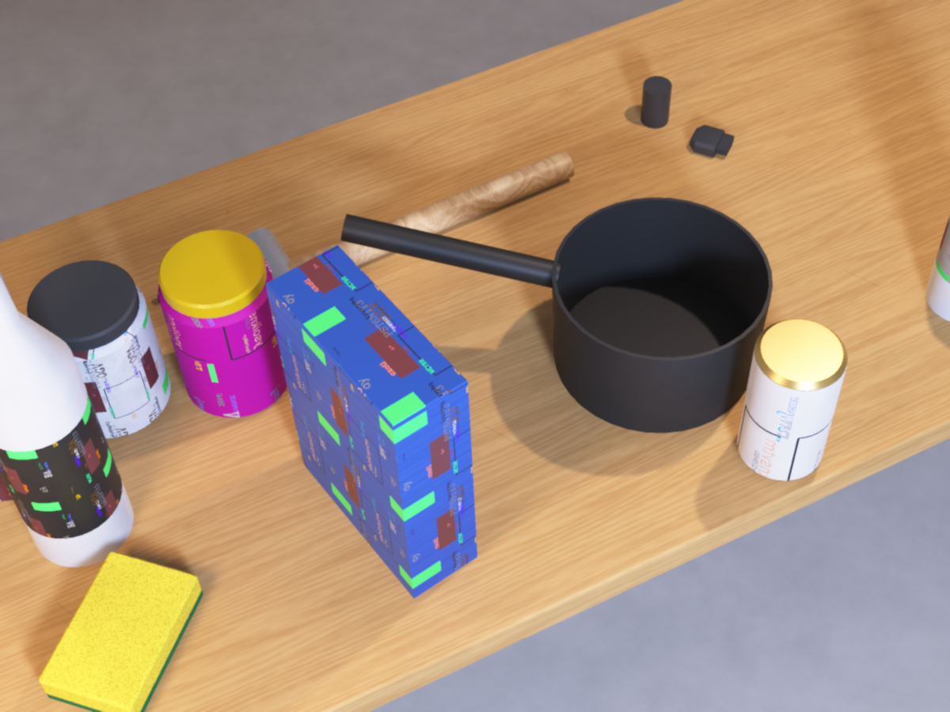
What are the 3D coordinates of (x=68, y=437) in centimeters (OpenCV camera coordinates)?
(-27.4, 5.5, 98.2)

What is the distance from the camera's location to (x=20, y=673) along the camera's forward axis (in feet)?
3.396

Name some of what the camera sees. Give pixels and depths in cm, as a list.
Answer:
- sponge (122,636): 102.1 cm

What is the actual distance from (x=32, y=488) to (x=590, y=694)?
0.964m

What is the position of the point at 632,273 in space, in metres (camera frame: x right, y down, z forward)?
(0.134, -0.071, 1.243)

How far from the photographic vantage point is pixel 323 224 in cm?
130.6

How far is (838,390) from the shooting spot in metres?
1.049

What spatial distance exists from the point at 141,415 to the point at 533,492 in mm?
315

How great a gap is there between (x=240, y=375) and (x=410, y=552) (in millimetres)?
214

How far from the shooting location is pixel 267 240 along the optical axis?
4.128ft

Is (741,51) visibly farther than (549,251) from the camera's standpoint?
Yes

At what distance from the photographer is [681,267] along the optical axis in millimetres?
1232

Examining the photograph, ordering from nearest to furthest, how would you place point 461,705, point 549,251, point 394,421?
1. point 394,421
2. point 549,251
3. point 461,705

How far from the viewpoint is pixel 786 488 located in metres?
1.114

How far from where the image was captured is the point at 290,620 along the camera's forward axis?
105.5 centimetres

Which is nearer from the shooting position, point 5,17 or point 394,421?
point 394,421

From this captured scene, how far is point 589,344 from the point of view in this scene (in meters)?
1.098

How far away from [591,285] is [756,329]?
0.179 metres
